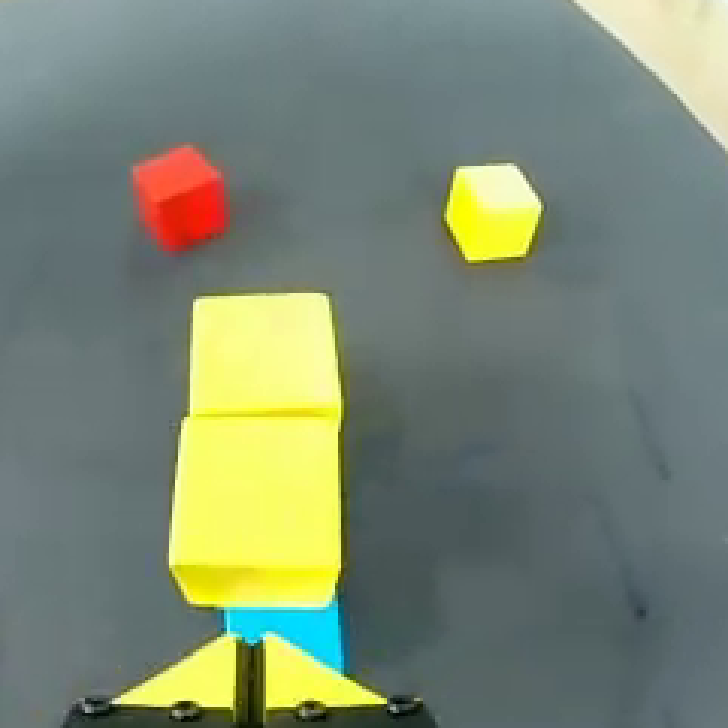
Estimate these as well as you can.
Would someone who claims the red cube located at (x=182, y=191) lies left of the image centre be mistaken? -> No
To put the red cube located at (x=182, y=191) at the image centre by sliding the object itself, should it move left or right? -> Right
A helper must lay a rope straight from the camera to one object. Which requires the longest rope, the red cube located at (x=182, y=191) or the yellow cube located at (x=258, y=478)? -> The red cube
